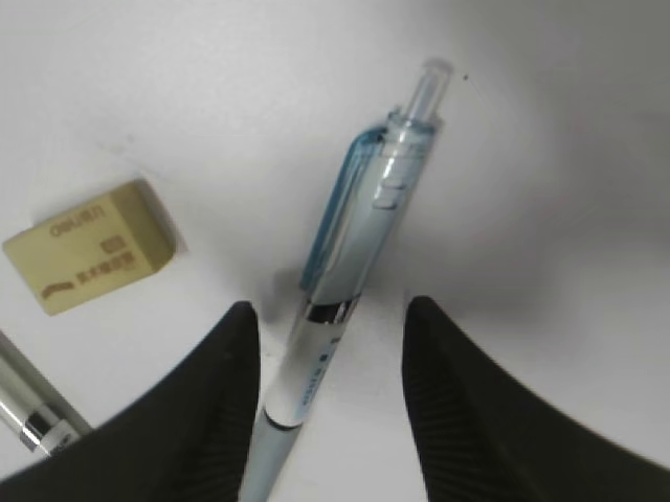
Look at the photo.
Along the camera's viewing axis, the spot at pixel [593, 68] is 104 mm out.
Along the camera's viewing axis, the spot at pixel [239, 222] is 121 mm out.
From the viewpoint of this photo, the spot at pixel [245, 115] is 112 mm away.
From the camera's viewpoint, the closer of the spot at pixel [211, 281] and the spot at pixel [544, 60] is the spot at pixel [544, 60].
